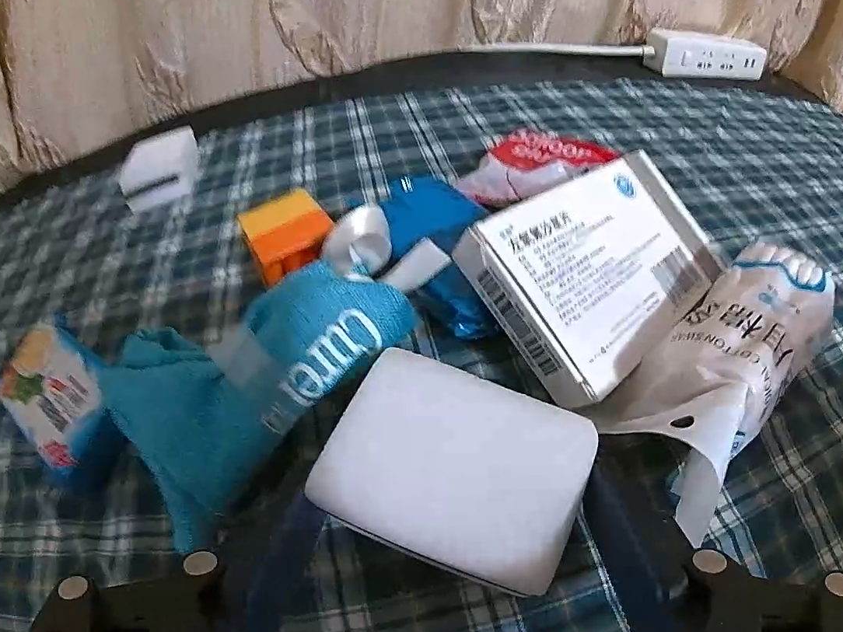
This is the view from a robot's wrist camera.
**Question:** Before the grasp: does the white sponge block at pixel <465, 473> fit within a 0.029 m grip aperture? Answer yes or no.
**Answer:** No

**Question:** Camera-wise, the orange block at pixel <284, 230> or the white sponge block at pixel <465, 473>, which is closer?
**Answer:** The white sponge block

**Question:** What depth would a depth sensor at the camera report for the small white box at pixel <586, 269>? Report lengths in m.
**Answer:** Approx. 0.147 m

